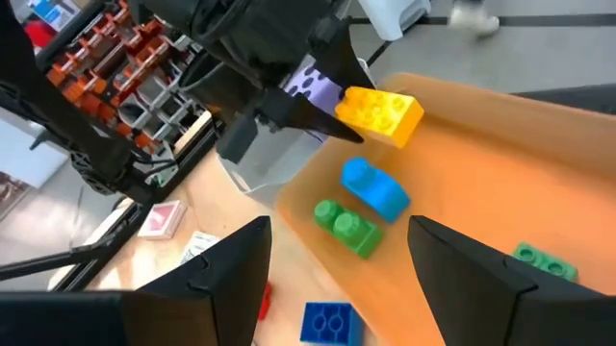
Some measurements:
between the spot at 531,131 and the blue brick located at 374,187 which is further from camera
blue brick located at 374,187
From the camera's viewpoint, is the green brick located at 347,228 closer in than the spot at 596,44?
Yes.
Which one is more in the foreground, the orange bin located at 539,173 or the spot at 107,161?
orange bin located at 539,173
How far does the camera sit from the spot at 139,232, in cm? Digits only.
60.9
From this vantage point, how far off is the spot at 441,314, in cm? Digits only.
8.4
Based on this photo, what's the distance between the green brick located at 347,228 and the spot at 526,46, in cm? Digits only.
154.1
